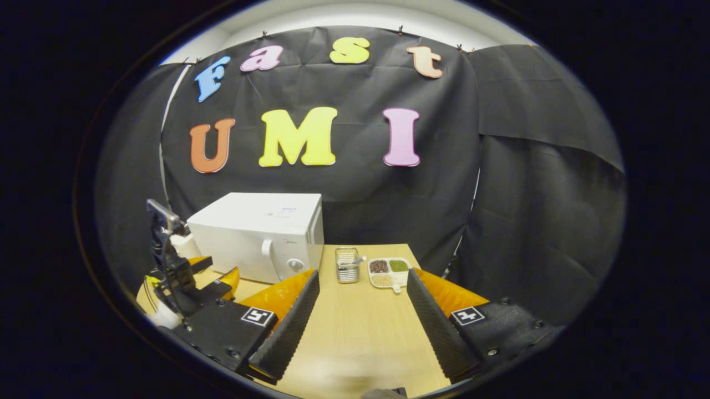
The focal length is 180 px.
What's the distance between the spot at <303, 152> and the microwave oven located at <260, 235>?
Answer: Roughly 46.5 cm.
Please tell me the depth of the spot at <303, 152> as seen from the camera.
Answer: Its depth is about 71.7 cm.
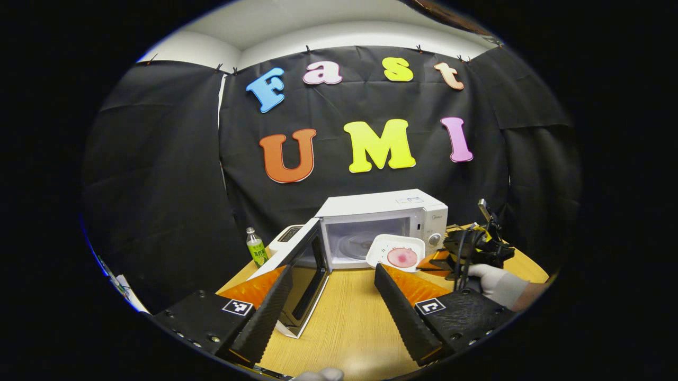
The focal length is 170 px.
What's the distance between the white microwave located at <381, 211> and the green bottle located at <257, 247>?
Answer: Roughly 43.1 cm.
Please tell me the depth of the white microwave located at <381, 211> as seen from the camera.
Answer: Its depth is about 43.6 cm.
